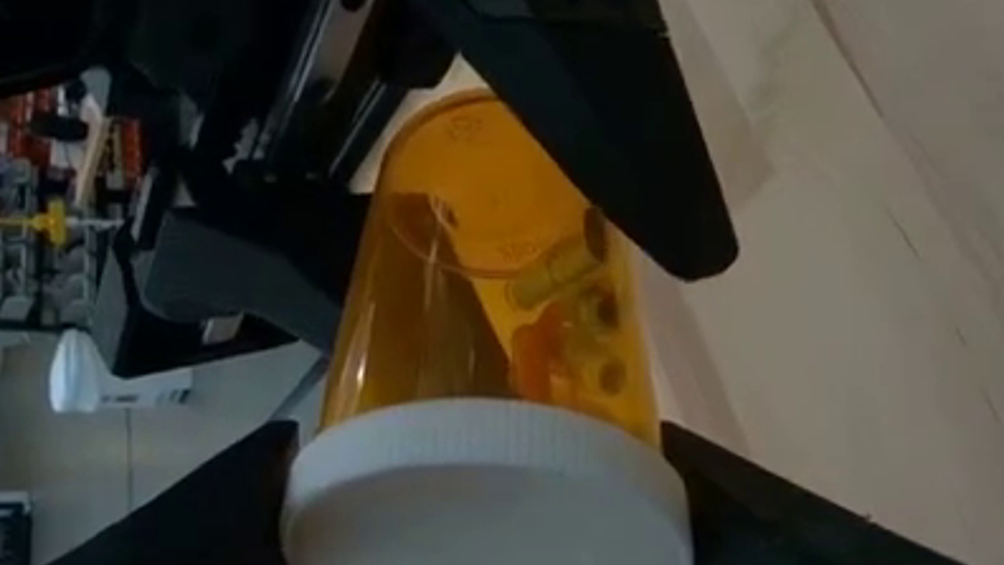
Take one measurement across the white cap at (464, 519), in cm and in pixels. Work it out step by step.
Real span ≈ 4.2 cm
Edge pixels: (283, 510), (689, 532)
Span in the image = √((689 − 283)² + (532 − 510)²) = 407 px
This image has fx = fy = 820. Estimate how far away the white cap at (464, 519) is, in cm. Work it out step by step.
Distance = focal length × real span ÷ span in the image = 820 × 4.2 ÷ 407 = 8.5 cm
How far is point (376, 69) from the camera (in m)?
0.167
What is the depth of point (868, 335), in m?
0.308
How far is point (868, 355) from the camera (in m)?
0.308
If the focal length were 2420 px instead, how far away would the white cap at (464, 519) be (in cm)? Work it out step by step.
Distance = focal length × real span ÷ span in the image = 2420 × 4.2 ÷ 407 = 25.0 cm
